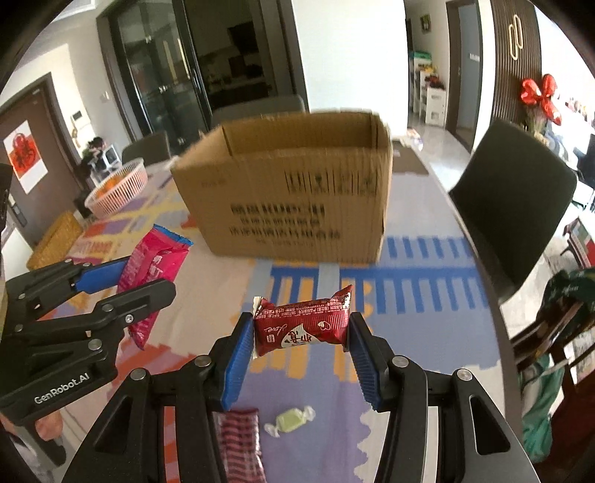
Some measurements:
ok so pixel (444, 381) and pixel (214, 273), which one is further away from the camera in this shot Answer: My answer is pixel (214, 273).
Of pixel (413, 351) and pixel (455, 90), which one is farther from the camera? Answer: Pixel (455, 90) is further.
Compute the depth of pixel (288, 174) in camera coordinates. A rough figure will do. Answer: Somewhere near 0.19m.
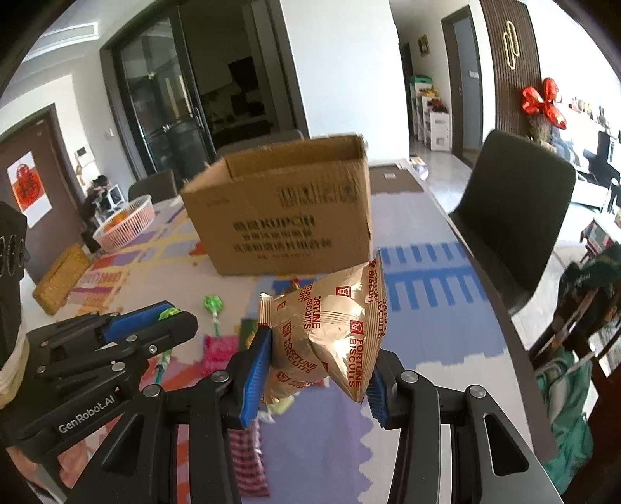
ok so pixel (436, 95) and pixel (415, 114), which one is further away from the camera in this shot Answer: My answer is pixel (415, 114).
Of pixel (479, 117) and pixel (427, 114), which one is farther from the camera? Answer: Pixel (427, 114) is further.
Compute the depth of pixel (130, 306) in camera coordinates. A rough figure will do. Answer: Somewhere near 0.35m.
